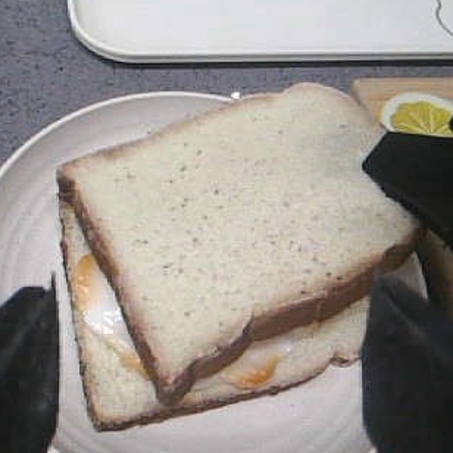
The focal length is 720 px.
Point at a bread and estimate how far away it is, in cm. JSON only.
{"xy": [239, 225], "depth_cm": 29.0}
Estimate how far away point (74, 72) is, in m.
0.400
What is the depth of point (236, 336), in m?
0.264
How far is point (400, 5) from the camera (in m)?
0.493
